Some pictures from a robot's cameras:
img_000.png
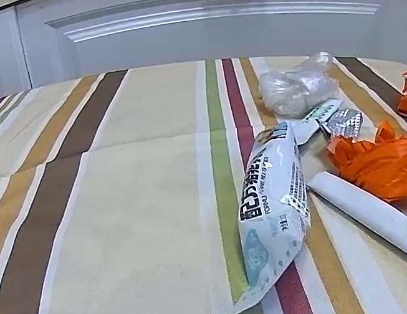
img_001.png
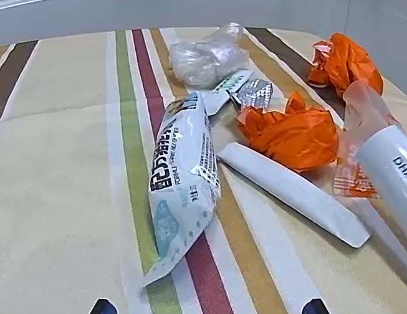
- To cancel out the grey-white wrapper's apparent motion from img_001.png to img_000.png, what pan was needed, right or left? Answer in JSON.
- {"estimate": "right"}
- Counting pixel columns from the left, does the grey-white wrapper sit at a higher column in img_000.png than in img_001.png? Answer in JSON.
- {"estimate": "yes"}
